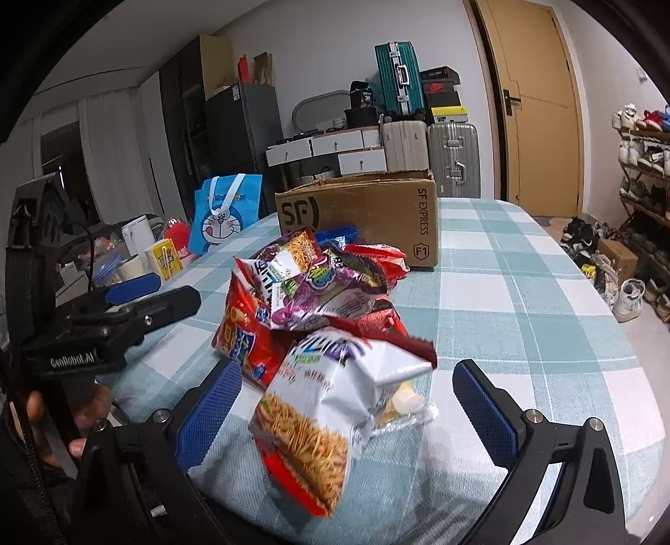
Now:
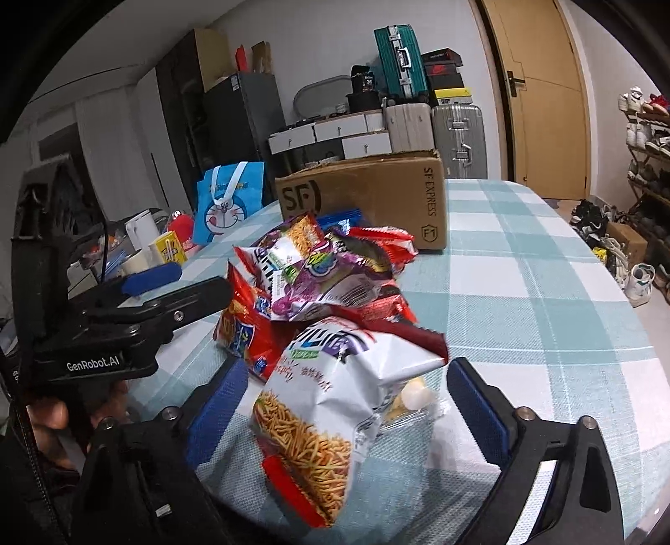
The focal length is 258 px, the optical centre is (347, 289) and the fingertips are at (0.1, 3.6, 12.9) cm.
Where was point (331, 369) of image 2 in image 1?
[332, 372]
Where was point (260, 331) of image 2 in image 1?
[260, 339]
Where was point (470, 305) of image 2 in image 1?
[458, 319]
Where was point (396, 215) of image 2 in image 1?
[390, 233]
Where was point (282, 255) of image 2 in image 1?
[282, 268]
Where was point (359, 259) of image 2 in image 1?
[356, 274]
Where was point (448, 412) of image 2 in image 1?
[437, 417]
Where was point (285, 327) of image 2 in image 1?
[283, 336]
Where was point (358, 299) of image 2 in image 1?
[354, 312]
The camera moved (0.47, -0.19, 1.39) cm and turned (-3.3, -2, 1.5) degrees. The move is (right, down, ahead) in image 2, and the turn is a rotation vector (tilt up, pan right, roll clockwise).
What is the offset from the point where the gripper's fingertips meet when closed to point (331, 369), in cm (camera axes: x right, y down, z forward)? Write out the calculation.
Same point in image 1: (332, 372)
Lens distortion: small
With the camera's turn undone = (332, 372) rotated by (3.3, 2, -1.5) degrees = (343, 356)
Parallax in y = 356 - 369 = -13 px
Pixels from centre = 356 - 289 = 67 px
Depth = (focal length × move down - pixels from centre × move ahead) / parallax = (258 × (-0.19) - 67 × 1.39) / (-13) = (-49.02 - 93.13) / (-13) = -142.15 / (-13) = 10.9 cm
Right of the camera = (x - centre x) × depth / focal length = (331 - 347) × 10.9 / 258 = -0.7 cm
Down from the camera = (y - centre y) × depth / focal length = (369 - 289) × 10.9 / 258 = 3.4 cm
Offset = (right, down, depth) - fingertips = (-0.7, 3.4, 10.9) - (0.1, 3.6, 12.9) = (-0.8, -0.2, -2.0) cm
Between the fingers? yes
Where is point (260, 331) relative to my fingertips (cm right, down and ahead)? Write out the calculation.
Same point in image 1: (260, 339)
Lens distortion: small
With the camera's turn undone = (260, 339) rotated by (3.3, 2, -1.5) degrees = (272, 325)
Parallax in x = 272 - 260 = 12 px
Pixels from centre = 272 - 347 = -75 px
Depth = (focal length × move right - pixels from centre × move ahead) / parallax = (258 × 0.47 - (-75) × 1.39) / 12 = (121.26 - (-104.25)) / 12 = 225.51 / 12 = 18.8 cm
Right of the camera ≈ -6.7 cm
Down from the camera ≈ 3.2 cm
Offset = (right, down, depth) - fingertips = (-6.7, 3.2, 18.8) - (0.1, 3.6, 12.9) = (-6.8, -0.4, 5.9) cm
Between the fingers? no
